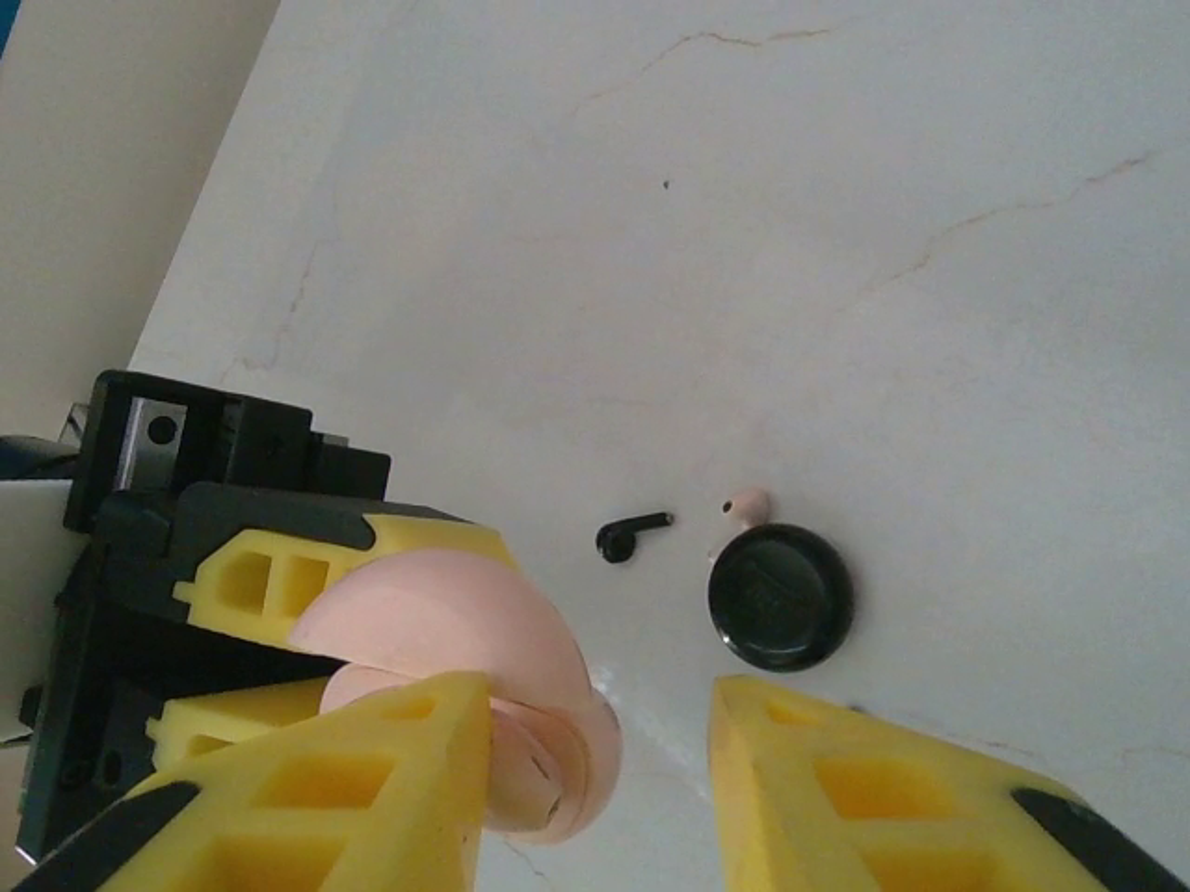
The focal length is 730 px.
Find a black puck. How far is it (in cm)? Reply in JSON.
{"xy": [783, 599], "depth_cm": 23.8}
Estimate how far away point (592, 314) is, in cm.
32.9
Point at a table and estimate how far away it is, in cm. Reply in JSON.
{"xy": [837, 222], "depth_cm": 26.9}
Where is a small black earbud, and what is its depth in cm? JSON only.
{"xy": [616, 541], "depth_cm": 29.1}
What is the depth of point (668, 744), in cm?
27.3
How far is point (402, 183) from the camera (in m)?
0.429
